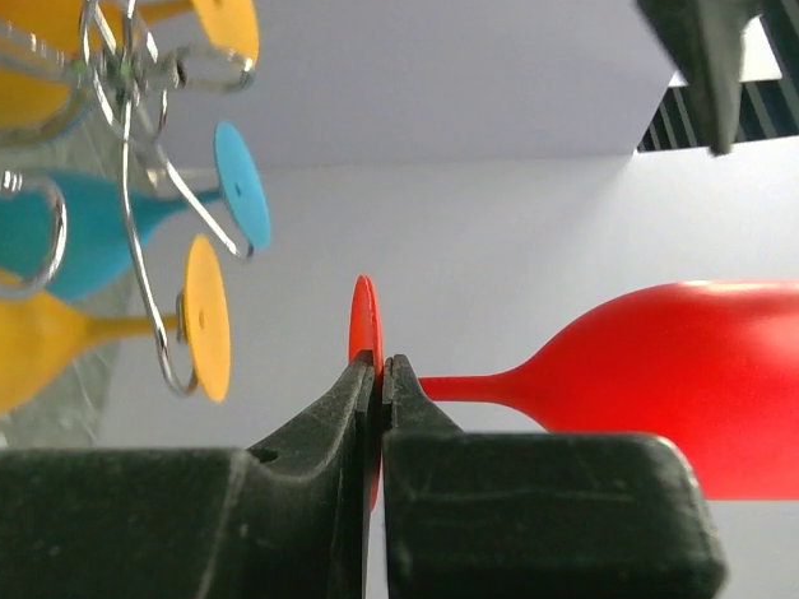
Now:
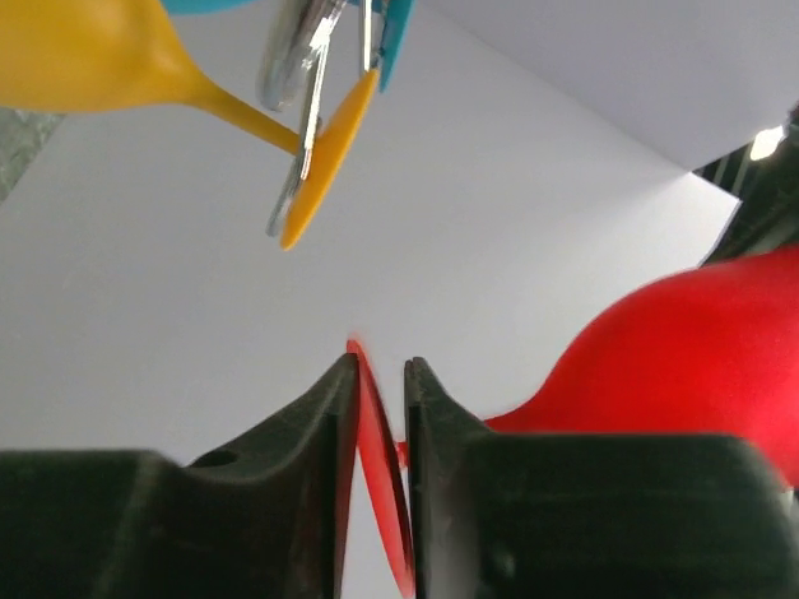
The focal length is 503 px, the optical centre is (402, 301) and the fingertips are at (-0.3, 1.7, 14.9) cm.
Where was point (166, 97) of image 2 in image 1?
[65, 352]
